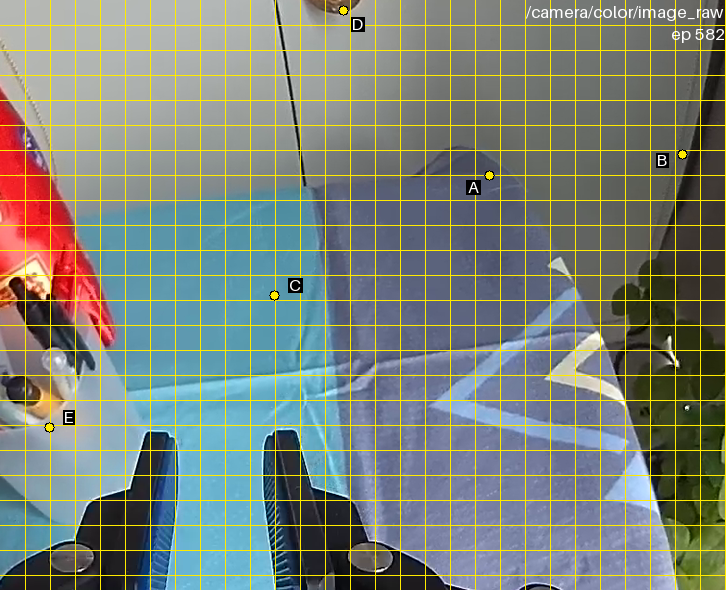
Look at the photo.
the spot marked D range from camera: 50.1cm
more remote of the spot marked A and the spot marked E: the spot marked A
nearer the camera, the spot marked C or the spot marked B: the spot marked C
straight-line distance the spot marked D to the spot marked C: 31.2cm
